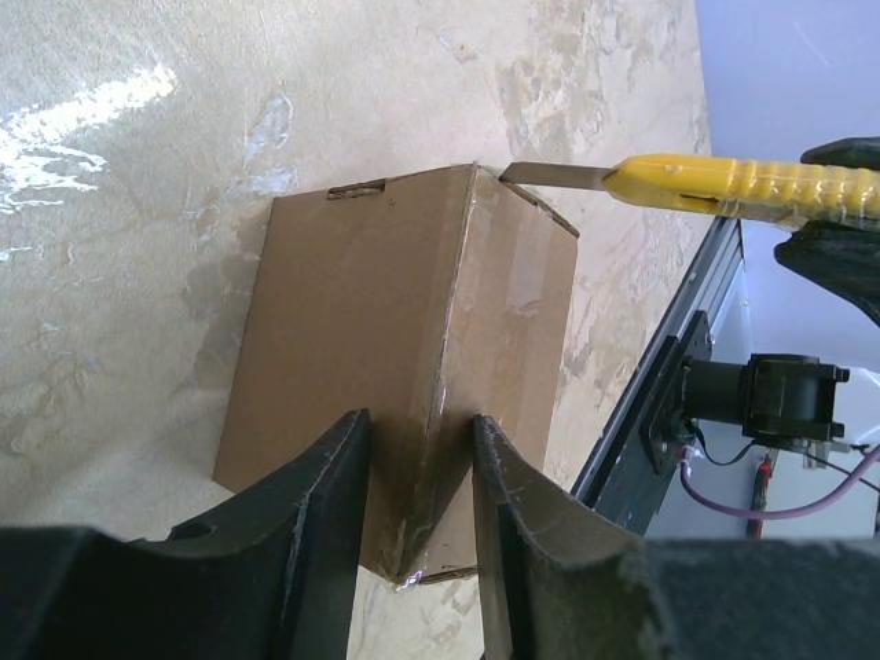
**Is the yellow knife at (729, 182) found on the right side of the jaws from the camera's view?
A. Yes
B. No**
A

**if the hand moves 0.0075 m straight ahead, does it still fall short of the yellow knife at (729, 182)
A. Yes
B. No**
A

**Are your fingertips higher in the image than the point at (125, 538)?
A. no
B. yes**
B

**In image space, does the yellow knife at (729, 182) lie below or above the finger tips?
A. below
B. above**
B

